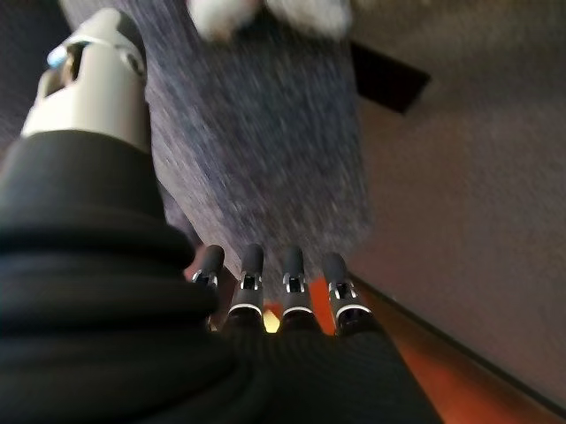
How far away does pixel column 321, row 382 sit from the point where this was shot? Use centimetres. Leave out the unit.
6.2
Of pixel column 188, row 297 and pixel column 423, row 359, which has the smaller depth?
pixel column 188, row 297
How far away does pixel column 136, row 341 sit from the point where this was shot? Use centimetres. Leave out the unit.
4.9
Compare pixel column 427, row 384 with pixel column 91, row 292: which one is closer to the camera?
pixel column 91, row 292
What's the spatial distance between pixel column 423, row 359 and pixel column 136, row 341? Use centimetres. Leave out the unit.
74.1
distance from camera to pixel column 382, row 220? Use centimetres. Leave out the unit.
53.2
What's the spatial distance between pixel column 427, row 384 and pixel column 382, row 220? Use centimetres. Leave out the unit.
37.9
